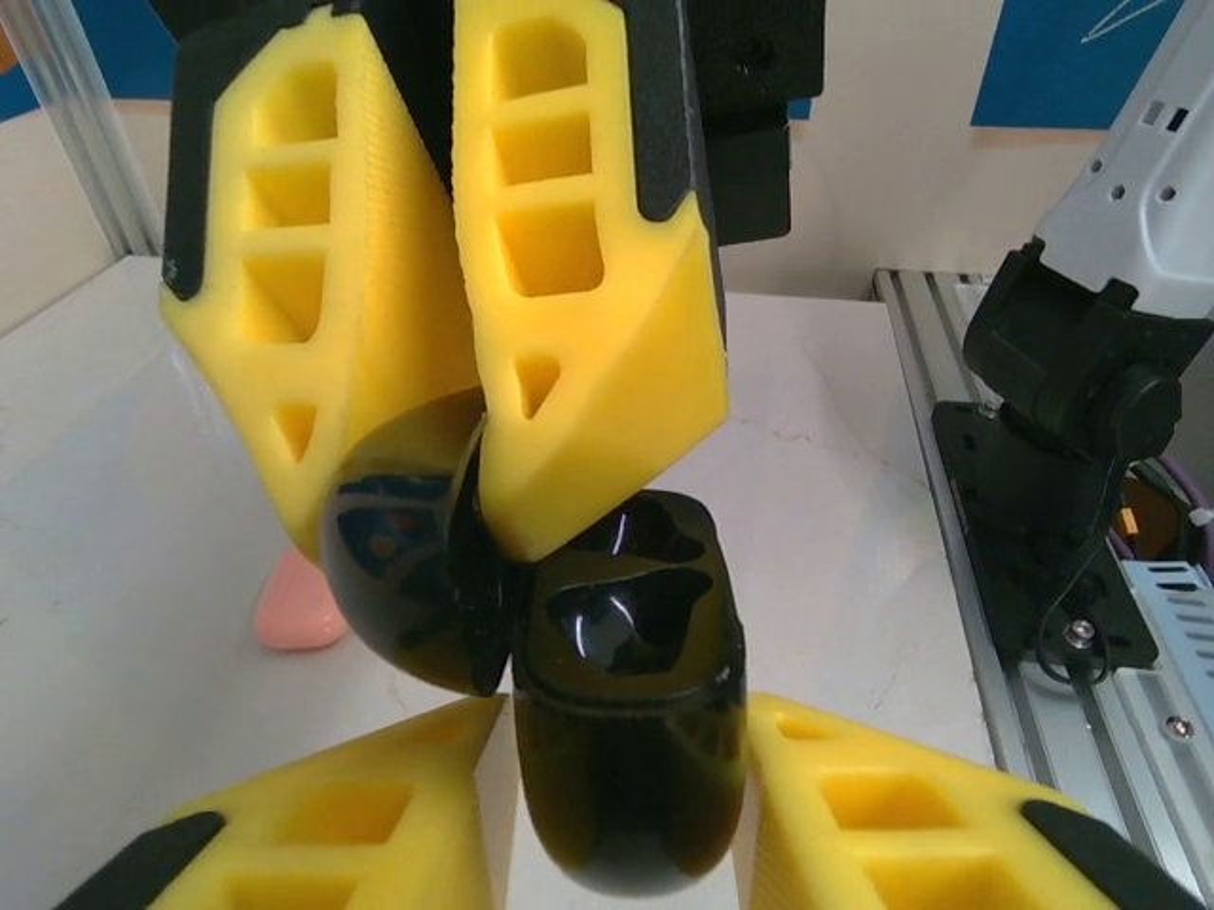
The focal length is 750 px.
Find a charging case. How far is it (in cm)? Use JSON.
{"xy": [626, 761], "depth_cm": 6.2}
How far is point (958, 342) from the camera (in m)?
0.566
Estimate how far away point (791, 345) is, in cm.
56.3
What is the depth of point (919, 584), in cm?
38.4
